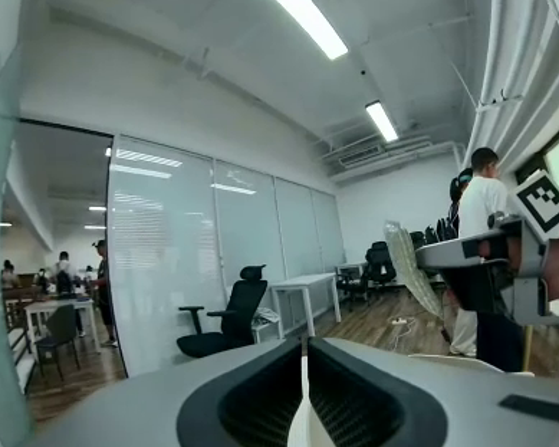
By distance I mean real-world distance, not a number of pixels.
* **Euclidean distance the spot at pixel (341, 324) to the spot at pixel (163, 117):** 3.6 metres
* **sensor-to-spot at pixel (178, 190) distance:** 2.3 metres
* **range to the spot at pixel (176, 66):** 2.4 metres
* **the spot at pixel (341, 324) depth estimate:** 2.9 metres
